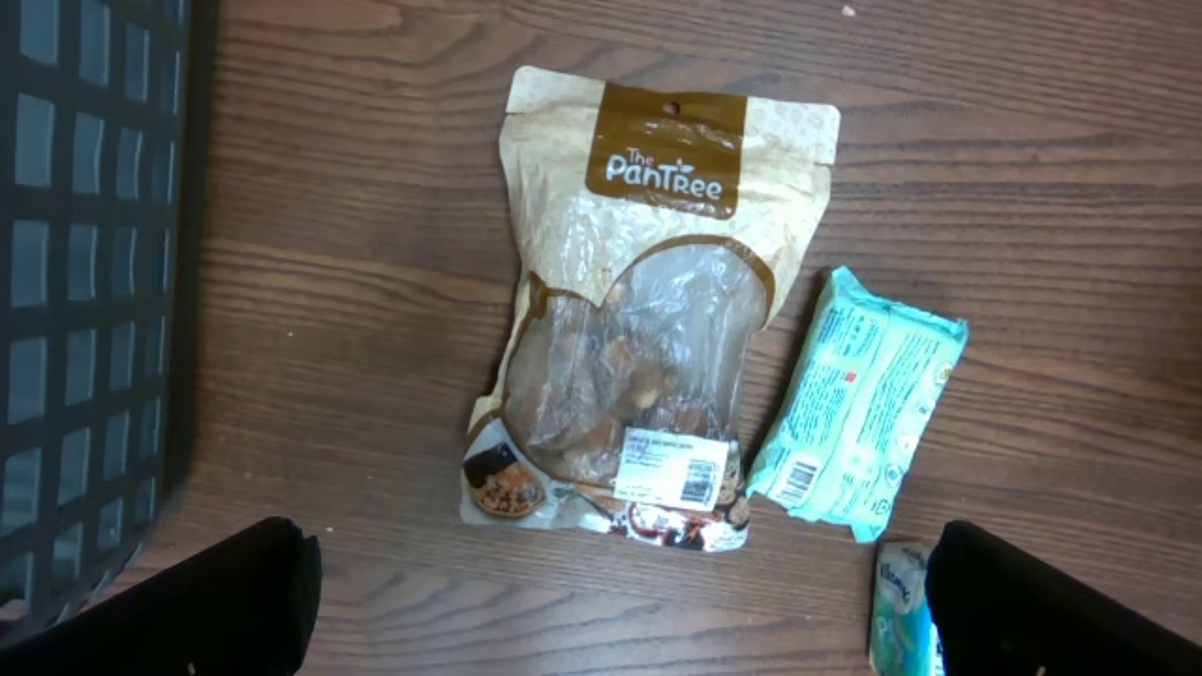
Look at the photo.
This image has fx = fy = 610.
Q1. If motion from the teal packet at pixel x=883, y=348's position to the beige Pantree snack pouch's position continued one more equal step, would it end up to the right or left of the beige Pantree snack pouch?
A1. left

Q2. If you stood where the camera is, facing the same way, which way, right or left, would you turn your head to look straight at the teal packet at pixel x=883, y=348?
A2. right

